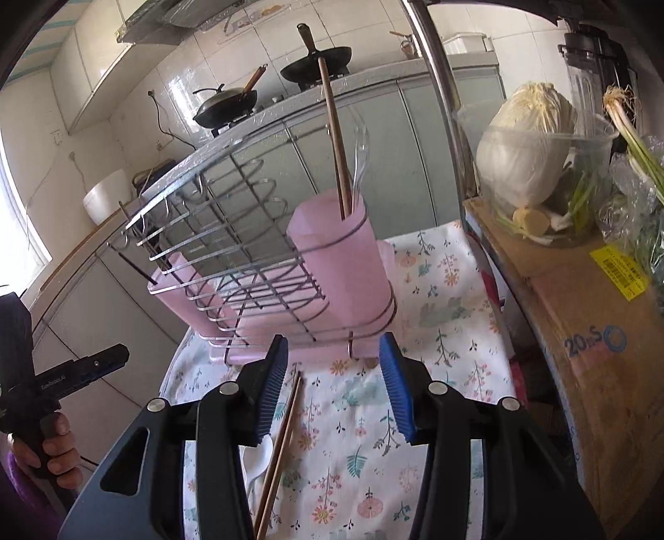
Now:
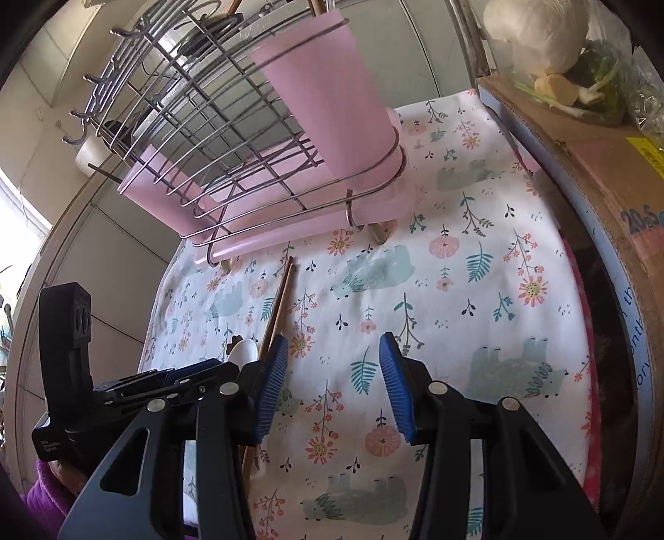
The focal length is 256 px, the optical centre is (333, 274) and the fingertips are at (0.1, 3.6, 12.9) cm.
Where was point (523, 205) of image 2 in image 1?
[484, 341]
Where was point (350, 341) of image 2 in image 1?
[347, 441]
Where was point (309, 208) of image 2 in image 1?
[319, 340]
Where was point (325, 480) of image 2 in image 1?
[327, 535]
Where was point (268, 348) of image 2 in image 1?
[282, 443]
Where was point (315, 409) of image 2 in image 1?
[319, 486]
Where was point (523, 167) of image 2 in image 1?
[491, 302]
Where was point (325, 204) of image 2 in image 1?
[331, 340]
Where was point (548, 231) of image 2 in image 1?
[500, 363]
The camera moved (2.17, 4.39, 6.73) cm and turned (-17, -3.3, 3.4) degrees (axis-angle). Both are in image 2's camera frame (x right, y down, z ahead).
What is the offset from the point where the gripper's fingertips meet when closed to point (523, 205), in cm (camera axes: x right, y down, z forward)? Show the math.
In image 1: (484, 341)
Lens distortion: too large to triangulate
Depth ~ 14.9 cm
Right of the camera ~ 14.3 cm
Down from the camera ~ -5.1 cm
From the fingertips = (right, down, depth) - fingertips = (14.3, -5.1, 14.9) - (0.1, 3.6, 12.9) = (14.2, -8.7, 2.0) cm
Would the fingertips close on that exact spot? no
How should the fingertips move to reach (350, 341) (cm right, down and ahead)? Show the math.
In image 1: (347, 441)
Lens distortion: too large to triangulate
Depth ~ 17.6 cm
Right of the camera = (x - centre x) * depth / focal length = (350 - 333) * 17.6 / 256 = 1.2 cm
Down from the camera = (y - centre y) * depth / focal length = (341 - 274) * 17.6 / 256 = 4.6 cm
From the fingertips = (right, down, depth) - fingertips = (1.2, 4.6, 17.6) - (0.1, 3.6, 12.9) = (1.1, 1.0, 4.7) cm
Would the fingertips close on that exact spot? no
